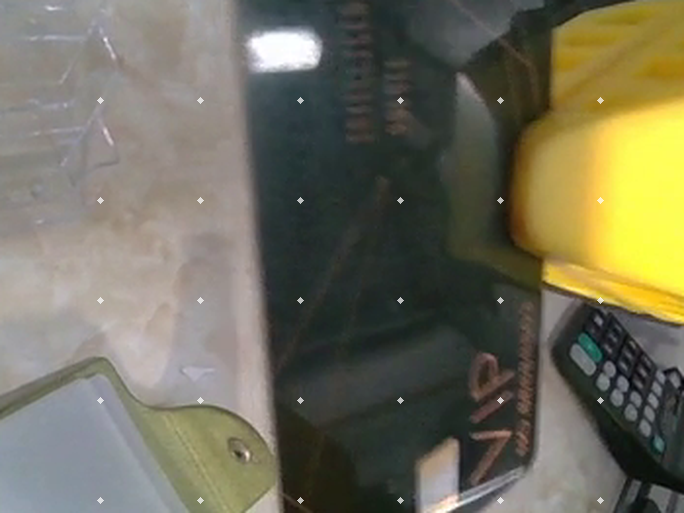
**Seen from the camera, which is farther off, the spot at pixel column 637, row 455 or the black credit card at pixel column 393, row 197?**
The spot at pixel column 637, row 455 is further away.

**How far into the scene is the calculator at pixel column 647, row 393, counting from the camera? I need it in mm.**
Approximately 569 mm.

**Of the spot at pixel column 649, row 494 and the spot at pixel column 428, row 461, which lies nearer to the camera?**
the spot at pixel column 428, row 461

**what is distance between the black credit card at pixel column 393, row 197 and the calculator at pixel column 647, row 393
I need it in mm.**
It's about 538 mm.

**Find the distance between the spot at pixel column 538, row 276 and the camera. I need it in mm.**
That's 108 mm.

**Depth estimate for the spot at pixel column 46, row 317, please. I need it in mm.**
About 265 mm from the camera.

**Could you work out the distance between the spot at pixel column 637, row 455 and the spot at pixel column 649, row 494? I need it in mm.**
About 33 mm apart.

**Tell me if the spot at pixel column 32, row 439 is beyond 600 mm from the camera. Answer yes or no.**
no

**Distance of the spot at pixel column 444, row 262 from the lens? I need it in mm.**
Depth: 96 mm.

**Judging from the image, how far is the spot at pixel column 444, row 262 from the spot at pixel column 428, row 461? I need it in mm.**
It comes to 26 mm.

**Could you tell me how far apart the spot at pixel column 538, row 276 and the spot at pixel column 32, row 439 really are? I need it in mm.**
Close to 189 mm.

